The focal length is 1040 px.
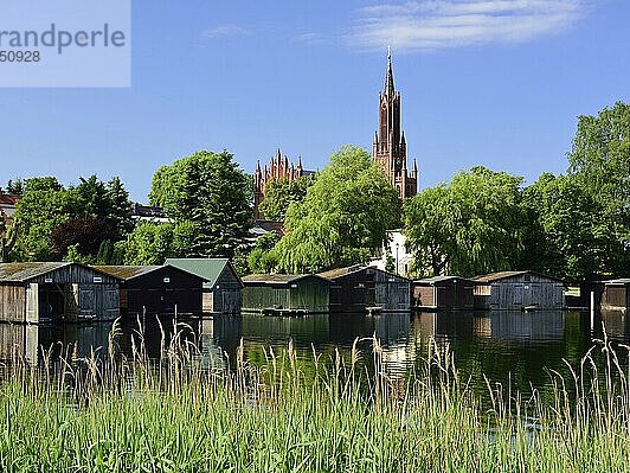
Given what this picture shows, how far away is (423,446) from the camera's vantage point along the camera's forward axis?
36.2 feet

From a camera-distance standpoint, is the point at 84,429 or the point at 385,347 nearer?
the point at 84,429

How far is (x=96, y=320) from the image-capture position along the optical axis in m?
42.8

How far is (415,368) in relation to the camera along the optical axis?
24657 mm

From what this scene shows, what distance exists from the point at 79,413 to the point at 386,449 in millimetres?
4025

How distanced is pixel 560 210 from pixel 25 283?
1308 inches

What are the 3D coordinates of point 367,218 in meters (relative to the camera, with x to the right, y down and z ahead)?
(3.02, -1.02, 59.62)

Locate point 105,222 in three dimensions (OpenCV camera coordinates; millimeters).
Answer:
(-14097, -958, 70030)

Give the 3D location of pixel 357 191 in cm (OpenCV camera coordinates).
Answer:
(240, -257, 5936)

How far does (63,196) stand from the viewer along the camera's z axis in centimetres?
7001

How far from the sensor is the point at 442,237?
60396 millimetres

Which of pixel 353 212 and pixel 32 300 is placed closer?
pixel 32 300

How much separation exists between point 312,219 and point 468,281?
9.39 metres

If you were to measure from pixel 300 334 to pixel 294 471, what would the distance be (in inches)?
1102

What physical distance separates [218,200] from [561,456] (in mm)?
54820

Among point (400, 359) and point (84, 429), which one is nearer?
point (84, 429)

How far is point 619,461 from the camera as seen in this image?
10232 millimetres

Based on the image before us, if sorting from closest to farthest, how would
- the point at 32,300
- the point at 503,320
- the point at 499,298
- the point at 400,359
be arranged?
the point at 400,359 → the point at 32,300 → the point at 503,320 → the point at 499,298

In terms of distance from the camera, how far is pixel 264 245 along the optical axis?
66.1m

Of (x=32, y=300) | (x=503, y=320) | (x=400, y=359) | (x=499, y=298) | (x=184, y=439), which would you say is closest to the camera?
(x=184, y=439)

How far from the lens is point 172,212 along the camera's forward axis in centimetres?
6713

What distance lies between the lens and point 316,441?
35.3 feet

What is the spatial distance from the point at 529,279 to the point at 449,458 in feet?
161
